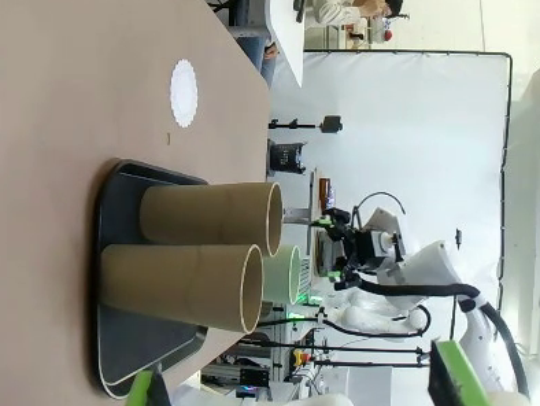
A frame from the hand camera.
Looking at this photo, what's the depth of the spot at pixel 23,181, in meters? Depth: 0.369 m.
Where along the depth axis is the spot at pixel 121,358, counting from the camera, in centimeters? I'd say 53.1 cm.
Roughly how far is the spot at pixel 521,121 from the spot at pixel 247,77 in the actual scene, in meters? roughly 3.773 m
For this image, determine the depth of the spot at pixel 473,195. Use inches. Estimated at 131.0 in.
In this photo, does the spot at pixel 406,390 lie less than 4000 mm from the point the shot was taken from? Yes.
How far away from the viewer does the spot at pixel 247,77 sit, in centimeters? I'd say 105.2 cm.
